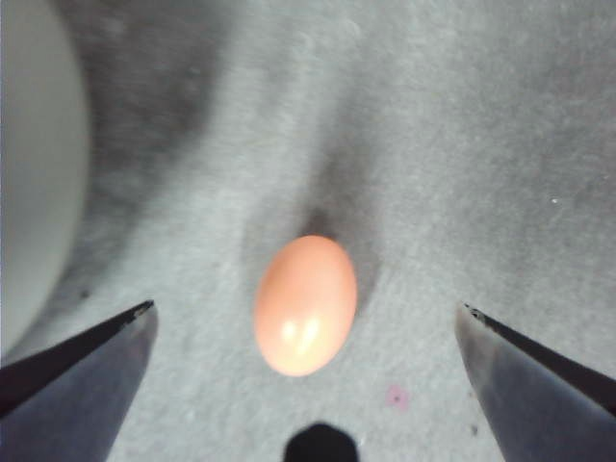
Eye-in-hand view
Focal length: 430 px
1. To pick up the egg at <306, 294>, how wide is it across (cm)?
4.1 cm.
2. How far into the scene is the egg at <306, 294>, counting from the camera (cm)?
17.3 cm.
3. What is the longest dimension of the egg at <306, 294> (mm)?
59 mm.
